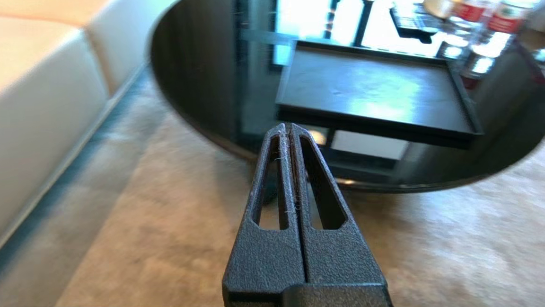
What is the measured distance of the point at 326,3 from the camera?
917mm

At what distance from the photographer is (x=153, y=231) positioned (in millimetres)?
860

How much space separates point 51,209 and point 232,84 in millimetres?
708

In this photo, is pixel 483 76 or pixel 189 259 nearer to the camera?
pixel 483 76

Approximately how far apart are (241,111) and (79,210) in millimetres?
660

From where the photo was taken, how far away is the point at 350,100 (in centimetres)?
59.7

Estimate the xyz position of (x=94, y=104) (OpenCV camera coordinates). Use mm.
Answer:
(-557, -153, 944)

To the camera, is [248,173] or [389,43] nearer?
[389,43]

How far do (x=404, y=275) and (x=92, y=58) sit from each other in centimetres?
106.8

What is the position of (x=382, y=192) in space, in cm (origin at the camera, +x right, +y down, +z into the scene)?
(16.2, 5.7, 46.3)

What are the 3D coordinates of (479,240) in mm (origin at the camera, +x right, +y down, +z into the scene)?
(592, 249, 907)

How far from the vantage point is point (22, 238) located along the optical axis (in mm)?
828

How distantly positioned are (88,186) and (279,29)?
0.752 metres

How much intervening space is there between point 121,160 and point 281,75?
682 millimetres

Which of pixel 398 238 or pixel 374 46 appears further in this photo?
pixel 398 238

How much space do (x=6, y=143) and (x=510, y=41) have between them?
47.52 inches

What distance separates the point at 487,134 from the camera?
0.566 metres

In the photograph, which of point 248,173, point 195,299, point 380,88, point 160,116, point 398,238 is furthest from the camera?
point 160,116

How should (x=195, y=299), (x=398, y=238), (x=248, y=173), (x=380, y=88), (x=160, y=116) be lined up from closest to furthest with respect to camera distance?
1. (x=380, y=88)
2. (x=195, y=299)
3. (x=398, y=238)
4. (x=248, y=173)
5. (x=160, y=116)

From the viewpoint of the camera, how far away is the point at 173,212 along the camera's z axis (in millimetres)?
905

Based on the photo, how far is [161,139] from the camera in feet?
3.601

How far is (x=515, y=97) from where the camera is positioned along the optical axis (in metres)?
0.651

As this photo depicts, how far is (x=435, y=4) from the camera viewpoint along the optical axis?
90.3cm
